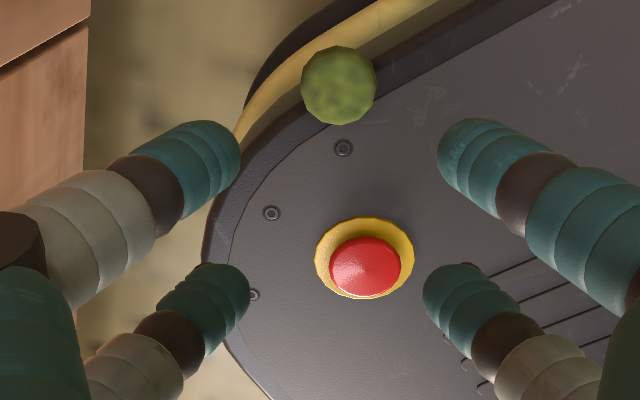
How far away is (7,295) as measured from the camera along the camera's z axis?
6.5 centimetres

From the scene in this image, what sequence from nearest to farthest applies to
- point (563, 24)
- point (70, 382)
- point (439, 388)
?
point (70, 382)
point (563, 24)
point (439, 388)

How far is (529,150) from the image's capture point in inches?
3.95

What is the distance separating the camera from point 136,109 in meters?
0.491

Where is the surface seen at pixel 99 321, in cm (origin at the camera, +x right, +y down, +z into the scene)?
(-24.4, 13.4, 61.6)

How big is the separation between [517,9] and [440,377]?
0.194 metres

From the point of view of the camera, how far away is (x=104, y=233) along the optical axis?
0.085m

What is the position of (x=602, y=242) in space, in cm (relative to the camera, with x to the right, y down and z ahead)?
(4.0, 0.6, 8.0)

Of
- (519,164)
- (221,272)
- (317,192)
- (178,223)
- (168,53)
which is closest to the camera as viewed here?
(519,164)

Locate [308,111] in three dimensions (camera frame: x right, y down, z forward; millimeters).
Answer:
(-5, -37, 230)

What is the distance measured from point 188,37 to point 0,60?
0.226 metres

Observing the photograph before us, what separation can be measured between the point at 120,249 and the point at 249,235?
0.569 feet

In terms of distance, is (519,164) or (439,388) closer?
(519,164)

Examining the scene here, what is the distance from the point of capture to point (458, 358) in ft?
0.974

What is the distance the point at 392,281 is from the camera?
260 millimetres

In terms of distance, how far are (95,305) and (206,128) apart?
21.89 inches

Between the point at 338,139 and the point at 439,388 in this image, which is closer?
the point at 338,139

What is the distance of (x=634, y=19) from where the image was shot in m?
0.209

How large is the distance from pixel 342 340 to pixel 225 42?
0.915ft

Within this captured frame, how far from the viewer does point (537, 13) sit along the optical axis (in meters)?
0.208

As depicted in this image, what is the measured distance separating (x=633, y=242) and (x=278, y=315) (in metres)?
0.224

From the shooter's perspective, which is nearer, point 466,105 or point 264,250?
point 466,105

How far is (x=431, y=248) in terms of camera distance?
262 millimetres
